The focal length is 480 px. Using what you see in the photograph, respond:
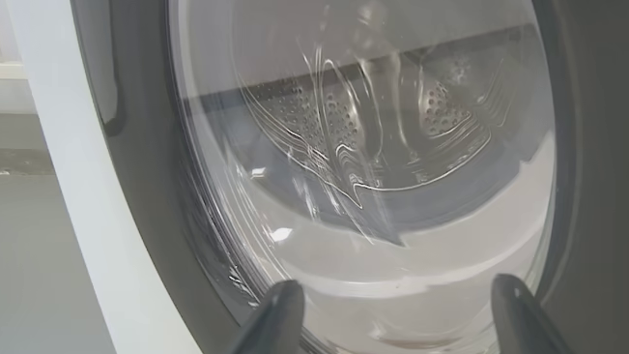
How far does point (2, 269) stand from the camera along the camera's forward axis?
36.52 inches

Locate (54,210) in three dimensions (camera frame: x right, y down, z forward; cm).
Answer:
(-54.1, 7.4, 111.8)

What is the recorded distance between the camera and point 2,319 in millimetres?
805

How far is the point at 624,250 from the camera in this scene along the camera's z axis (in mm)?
118

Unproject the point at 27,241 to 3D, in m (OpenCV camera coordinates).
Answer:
(-0.538, 0.125, 1.007)

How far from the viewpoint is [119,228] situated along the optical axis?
466 mm

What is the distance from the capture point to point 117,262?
0.485 m

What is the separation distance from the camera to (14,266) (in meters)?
0.932

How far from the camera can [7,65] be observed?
4.046 feet

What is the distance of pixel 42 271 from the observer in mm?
917

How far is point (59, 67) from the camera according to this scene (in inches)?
15.84
